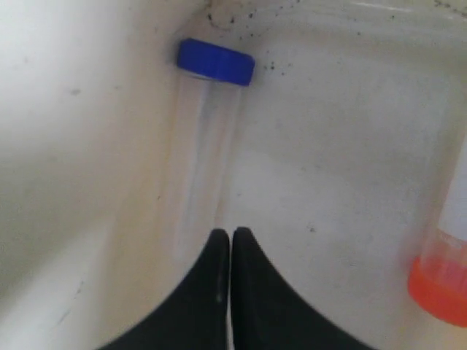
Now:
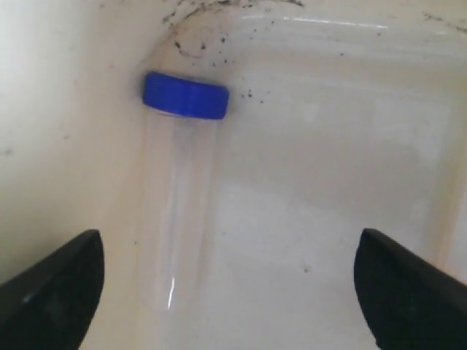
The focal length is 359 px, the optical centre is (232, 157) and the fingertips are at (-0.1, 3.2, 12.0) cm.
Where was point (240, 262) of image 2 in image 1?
[251, 220]
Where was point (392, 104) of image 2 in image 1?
[401, 81]
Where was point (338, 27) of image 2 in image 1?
[355, 7]
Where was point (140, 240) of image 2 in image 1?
[164, 193]
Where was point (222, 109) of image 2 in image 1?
[248, 76]
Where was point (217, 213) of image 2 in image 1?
[234, 175]
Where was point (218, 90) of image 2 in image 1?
[245, 58]
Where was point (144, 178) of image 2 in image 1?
[173, 135]
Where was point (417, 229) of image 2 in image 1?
[413, 198]
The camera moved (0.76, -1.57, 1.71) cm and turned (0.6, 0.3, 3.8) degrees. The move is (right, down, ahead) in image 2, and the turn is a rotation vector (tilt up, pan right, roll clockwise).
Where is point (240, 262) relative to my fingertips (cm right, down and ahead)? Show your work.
Match in image 1: (251, 220)
Lens distortion: small
Without the rotation = (251, 220) rotated by (-0.6, -0.3, -3.8) degrees = (253, 223)
Parallax in y = 223 − 262 = -39 px
Pixels from centre = 223 − 157 = 66 px
Depth = (focal length × move down − pixels from centre × move ahead) ÷ parallax = (359 × (-1.57) − 66 × 1.71) ÷ (-39) = (-563.63 − 112.86) ÷ (-39) = -676.49 ÷ (-39) = 17.3 cm
Right of the camera = (x − centre x) × depth ÷ focal length = (240 − 232) × 17.3 ÷ 359 = 0.4 cm
Down from the camera = (y − centre y) × depth ÷ focal length = (262 − 157) × 17.3 ÷ 359 = 5.1 cm
Offset = (right, down, depth) − fingertips = (0.4, 5.1, 17.3) − (-0.1, 3.2, 12.0) = (0.5, 1.9, 5.3) cm
Would closing now pinch that exact spot? no
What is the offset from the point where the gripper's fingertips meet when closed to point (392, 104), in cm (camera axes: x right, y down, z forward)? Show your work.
Match in image 1: (401, 81)
Lens distortion: small
Without the rotation = (401, 81) rotated by (-0.6, -0.3, -3.8) degrees = (393, 74)
Parallax in y = 74 − 104 = -30 px
Pixels from centre = 74 − 157 = -83 px
Depth = (focal length × move down − pixels from centre × move ahead) ÷ parallax = (359 × (-1.57) − (-83) × 1.71) ÷ (-30) = (-563.63 − (-141.93)) ÷ (-30) = -421.7 ÷ (-30) = 14.1 cm
Right of the camera = (x − centre x) × depth ÷ focal length = (392 − 232) × 14.1 ÷ 359 = 6.3 cm
Down from the camera = (y − centre y) × depth ÷ focal length = (104 − 157) × 14.1 ÷ 359 = -2.1 cm
Offset = (right, down, depth) − fingertips = (6.3, -2.1, 14.1) − (-0.1, 3.2, 12.0) = (6.4, -5.3, 2.1) cm
Would closing now pinch that exact spot? no
